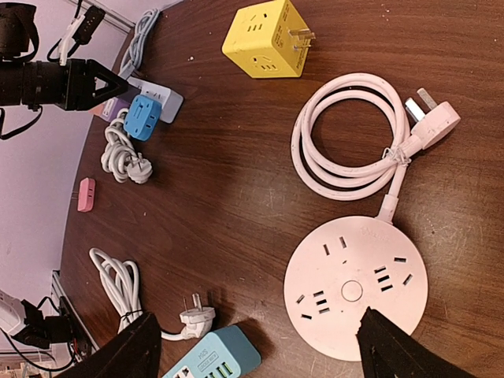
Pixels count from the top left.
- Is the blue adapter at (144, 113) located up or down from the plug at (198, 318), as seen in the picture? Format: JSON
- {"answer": "up"}
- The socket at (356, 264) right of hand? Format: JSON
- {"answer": true}
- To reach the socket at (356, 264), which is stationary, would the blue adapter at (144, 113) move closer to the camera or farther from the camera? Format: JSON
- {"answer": "closer"}
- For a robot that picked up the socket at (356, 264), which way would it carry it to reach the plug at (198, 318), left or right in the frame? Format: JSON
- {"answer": "left"}
